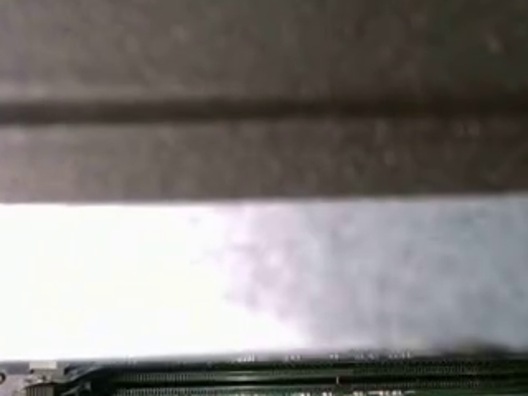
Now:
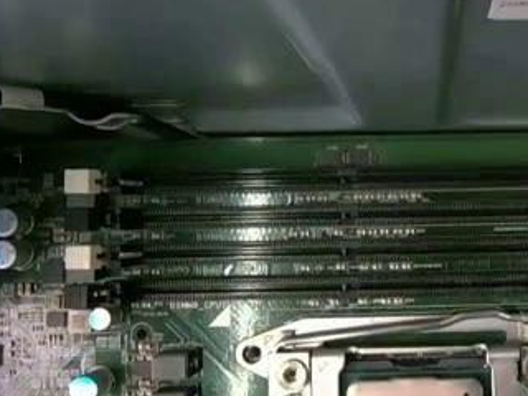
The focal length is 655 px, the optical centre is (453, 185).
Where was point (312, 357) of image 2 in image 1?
out of view
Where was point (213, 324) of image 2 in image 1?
out of view
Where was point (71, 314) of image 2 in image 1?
out of view
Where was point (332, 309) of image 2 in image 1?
out of view
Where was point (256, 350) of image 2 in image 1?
out of view
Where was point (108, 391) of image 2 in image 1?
out of view
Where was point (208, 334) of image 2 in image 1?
out of view
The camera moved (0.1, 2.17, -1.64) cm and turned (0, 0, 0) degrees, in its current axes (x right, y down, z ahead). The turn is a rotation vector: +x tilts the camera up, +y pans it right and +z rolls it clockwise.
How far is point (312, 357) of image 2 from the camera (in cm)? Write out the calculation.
Same point in image 1: out of view, so can't triangulate
Depth by eye ≈ 18.4 cm
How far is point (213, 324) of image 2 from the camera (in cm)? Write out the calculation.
Same point in image 1: out of view, so can't triangulate
Depth by eye ≈ 18.8 cm
